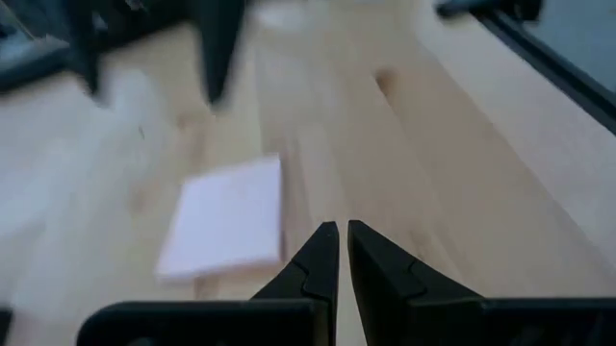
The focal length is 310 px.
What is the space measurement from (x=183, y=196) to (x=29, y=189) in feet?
0.594

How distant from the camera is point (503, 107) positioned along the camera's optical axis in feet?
0.591

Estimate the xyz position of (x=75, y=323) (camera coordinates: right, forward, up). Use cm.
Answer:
(-13.6, 17.8, -8.5)

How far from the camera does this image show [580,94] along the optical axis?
16.9 centimetres

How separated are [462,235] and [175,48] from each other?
1.232 feet

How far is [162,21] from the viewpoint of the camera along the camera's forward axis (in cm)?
40.9

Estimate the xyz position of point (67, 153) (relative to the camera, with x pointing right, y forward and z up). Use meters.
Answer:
(-0.236, 0.300, 0.022)

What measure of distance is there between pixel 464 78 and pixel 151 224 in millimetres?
229

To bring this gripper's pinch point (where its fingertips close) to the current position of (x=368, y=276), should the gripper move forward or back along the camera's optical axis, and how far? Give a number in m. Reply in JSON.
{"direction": "back", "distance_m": 0.029}

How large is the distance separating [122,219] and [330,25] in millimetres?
244

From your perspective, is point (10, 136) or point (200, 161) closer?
point (200, 161)

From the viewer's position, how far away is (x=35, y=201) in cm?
26.7

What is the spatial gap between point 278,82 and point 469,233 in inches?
7.49

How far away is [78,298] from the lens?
18.9 centimetres

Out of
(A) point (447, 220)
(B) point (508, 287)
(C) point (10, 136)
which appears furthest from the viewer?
(C) point (10, 136)

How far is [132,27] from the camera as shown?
41.1cm

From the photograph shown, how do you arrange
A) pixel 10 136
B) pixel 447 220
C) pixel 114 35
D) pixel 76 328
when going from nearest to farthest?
pixel 447 220 < pixel 76 328 < pixel 10 136 < pixel 114 35

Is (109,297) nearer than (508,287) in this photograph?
No

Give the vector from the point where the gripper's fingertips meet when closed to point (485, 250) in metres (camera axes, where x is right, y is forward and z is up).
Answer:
(0.067, 0.028, -0.014)

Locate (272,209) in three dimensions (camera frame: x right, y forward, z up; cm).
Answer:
(-2.2, 18.6, -2.0)

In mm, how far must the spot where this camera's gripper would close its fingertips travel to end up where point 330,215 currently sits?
62

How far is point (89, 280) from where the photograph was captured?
0.639 feet

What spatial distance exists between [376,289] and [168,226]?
0.168 metres

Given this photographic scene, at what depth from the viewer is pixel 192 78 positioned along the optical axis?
31.5cm

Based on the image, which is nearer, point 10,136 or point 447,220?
point 447,220

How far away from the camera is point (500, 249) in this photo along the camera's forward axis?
13.5cm

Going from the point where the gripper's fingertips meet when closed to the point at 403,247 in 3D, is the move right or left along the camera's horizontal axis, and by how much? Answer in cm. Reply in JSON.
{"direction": "right", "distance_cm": 3.5}
